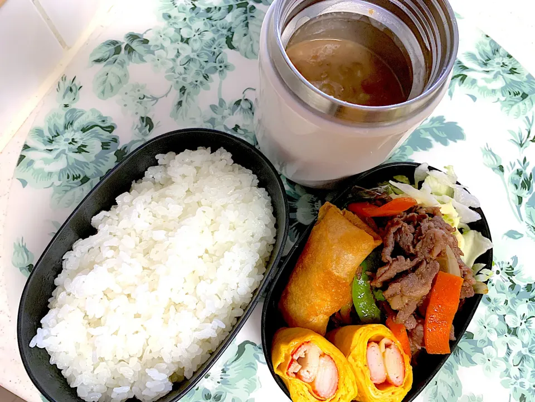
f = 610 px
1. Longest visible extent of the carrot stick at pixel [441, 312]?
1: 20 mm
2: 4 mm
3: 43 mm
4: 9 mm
3
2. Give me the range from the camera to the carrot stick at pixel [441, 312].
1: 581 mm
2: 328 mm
2
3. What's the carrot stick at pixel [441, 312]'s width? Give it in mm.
15 mm.
